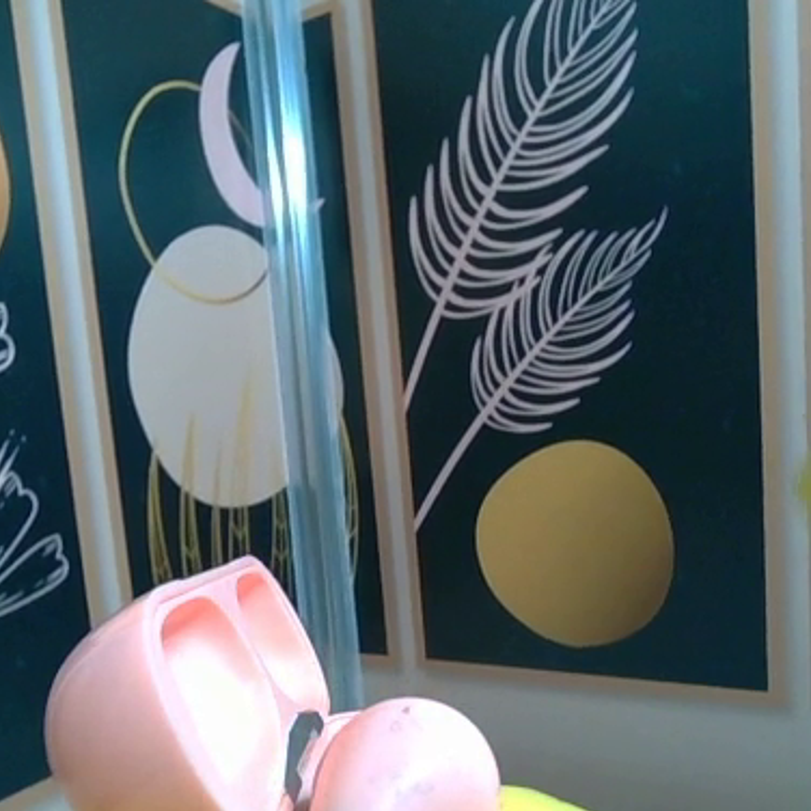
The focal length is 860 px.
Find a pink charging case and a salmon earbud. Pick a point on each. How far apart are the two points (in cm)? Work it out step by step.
Pink charging case: at (190, 796), depth ≈ 5.6 cm
Salmon earbud: at (406, 781), depth ≈ 6.5 cm
Difference across the image ≈ 1.5 cm
Depth difference = 6.5 - 5.6 = 0.9 cm
Distance = sqrt(difference across the image^2 + depth difference^2) = sqrt(1.5^2 + 0.9^2) = 1.7 cm
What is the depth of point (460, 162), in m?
0.734
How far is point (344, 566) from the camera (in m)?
0.858
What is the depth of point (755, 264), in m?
0.625
